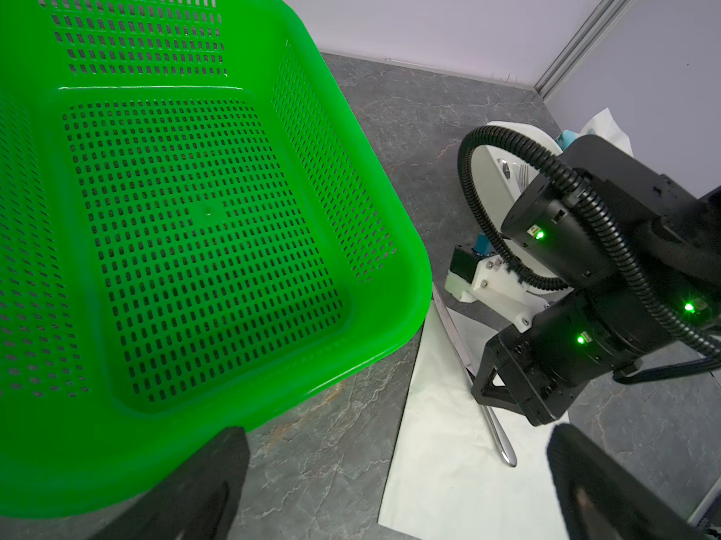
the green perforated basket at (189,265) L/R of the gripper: left
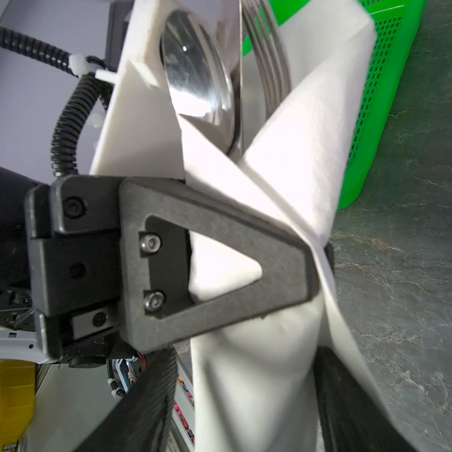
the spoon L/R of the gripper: left
